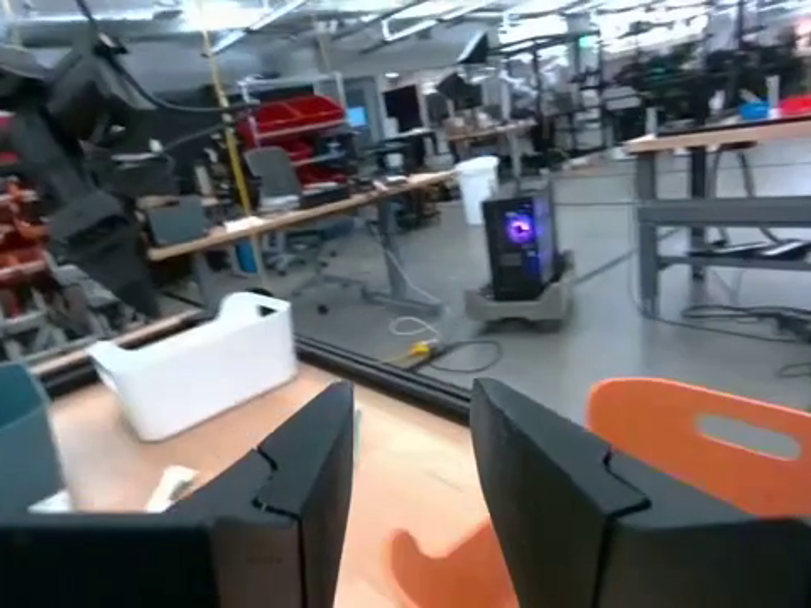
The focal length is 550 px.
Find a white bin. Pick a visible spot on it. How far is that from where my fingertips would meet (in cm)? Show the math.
Where the fingertips would meet: pixel (409, 400), depth ≈ 10.9 cm
White bin: pixel (188, 377), depth ≈ 53.7 cm
Forward = object depth - fingertip depth = 53.7 - 10.9 = 42.8 cm
Right of the fingertips ≈ -17.5 cm
Down from the fingertips ≈ 5.0 cm
Straight-line distance = sqrt(forward^2 + right^2 + down^2) = sqrt(42.8^2 + (-17.5)^2 + 5.0^2) = 46.5 cm
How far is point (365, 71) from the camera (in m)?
5.29
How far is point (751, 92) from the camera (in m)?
2.47
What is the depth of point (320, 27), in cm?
516.5
